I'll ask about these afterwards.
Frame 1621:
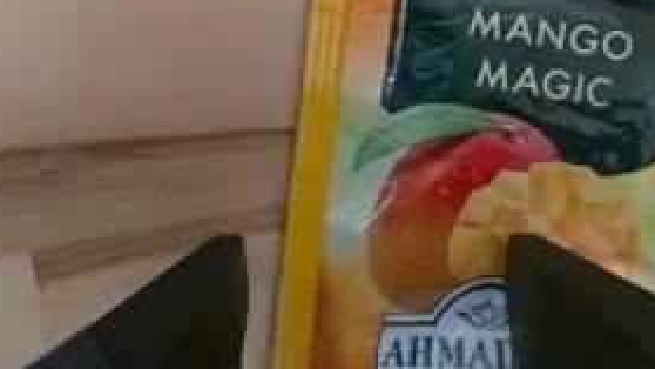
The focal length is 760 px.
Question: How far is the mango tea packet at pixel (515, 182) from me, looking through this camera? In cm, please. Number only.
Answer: 10.7

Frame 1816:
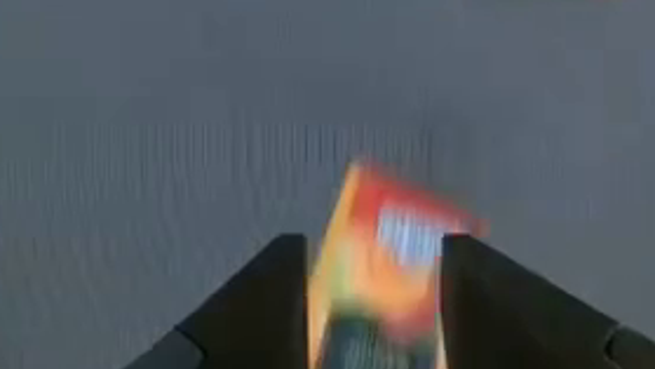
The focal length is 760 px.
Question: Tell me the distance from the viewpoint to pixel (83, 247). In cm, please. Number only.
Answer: 24.8

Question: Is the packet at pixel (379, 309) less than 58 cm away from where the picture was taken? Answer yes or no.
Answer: yes

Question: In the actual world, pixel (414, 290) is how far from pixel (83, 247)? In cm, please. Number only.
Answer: 11.7

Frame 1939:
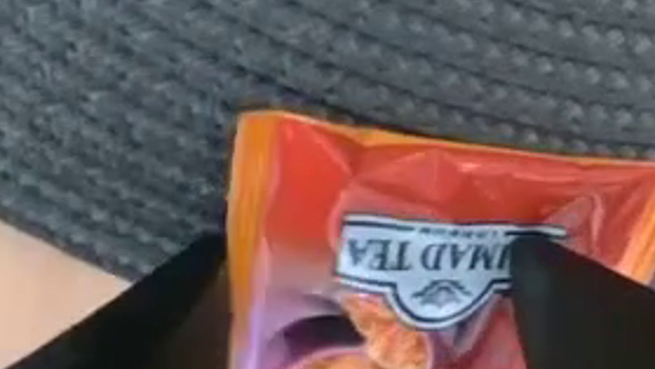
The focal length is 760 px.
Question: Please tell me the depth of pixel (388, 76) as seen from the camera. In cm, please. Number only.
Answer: 9.6

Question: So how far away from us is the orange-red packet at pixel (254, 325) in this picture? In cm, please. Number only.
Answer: 10.4

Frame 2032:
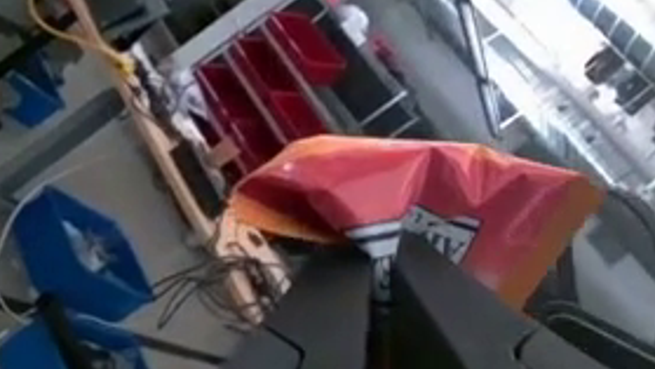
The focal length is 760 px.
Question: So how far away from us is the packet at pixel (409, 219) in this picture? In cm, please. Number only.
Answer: 10.5

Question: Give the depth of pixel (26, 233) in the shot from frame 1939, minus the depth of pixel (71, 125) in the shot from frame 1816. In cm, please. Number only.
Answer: -14.4

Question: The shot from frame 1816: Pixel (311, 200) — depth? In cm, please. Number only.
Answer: 27.8

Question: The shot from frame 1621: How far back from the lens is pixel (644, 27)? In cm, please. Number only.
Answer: 10.4

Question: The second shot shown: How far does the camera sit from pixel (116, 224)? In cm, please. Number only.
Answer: 25.2

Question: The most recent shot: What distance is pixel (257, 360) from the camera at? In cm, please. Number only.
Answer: 7.0

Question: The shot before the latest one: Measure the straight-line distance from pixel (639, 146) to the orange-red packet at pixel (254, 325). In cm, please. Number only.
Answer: 5.8

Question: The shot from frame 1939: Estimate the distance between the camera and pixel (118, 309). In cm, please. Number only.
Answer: 8.1

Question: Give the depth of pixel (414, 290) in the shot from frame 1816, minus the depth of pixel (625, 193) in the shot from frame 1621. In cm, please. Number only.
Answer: 16.7

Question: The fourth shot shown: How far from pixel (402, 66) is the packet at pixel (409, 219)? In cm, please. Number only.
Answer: 549.2

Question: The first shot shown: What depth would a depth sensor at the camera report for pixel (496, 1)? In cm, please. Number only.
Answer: 9.9

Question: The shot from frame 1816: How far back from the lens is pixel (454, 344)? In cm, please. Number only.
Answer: 9.8

